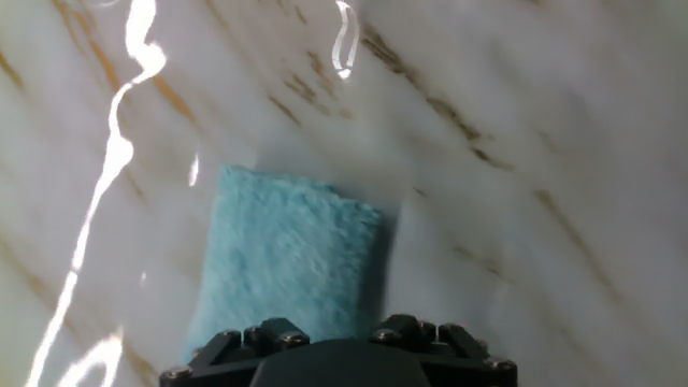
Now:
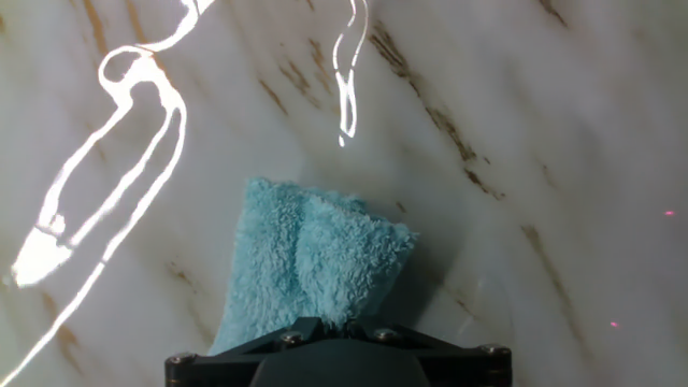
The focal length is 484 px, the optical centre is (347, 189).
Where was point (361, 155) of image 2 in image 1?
[371, 148]
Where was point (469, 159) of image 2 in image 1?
[474, 139]
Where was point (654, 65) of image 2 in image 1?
[631, 23]
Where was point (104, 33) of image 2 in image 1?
[116, 74]
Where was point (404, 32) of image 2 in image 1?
[395, 30]
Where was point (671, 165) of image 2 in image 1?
[661, 113]
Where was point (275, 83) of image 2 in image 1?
[282, 96]
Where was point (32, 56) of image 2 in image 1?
[52, 107]
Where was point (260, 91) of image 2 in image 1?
[270, 106]
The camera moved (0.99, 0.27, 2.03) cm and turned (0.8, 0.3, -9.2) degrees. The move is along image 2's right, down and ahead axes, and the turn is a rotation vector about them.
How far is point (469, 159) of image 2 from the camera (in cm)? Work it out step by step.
In image 1: (474, 139)
Lens distortion: small
With the camera's turn undone = (474, 139) rotated by (-0.8, -0.3, 9.2) degrees = (477, 167)
Shift in x = 477 - 469 = 8 px, too small to triangulate
Depth: about 28.5 cm
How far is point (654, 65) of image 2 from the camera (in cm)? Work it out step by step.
In image 1: (631, 23)
Lens distortion: small
With the camera's turn undone = (631, 23) rotated by (-0.8, -0.3, 9.2) degrees = (649, 78)
Shift in y = 78 - 65 = 13 px
Pixels from centre = 78 - 189 = -111 px
Depth = (focal length * move down - pixels from centre * move ahead) / shift = (484 * 0.27 - (-111) * 2.03) / 13 = (130.68 - (-225.33)) / 13 = 356.01 / 13 = 27.4 cm
